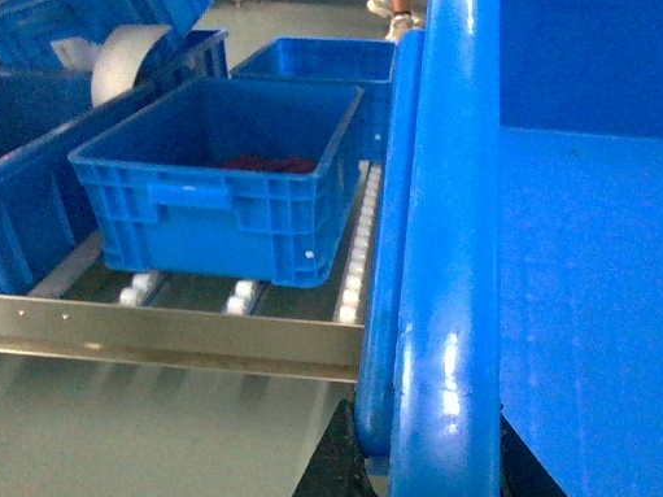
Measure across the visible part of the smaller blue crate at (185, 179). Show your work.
Actual size ~ 42.5 cm
Edges: (78, 175), (356, 187)
Size in the image = sqrt((356 - 78)**2 + (187 - 175)**2) = 278 px
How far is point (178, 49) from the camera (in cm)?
110.3
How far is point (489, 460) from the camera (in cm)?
7.0
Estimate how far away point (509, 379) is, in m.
0.251
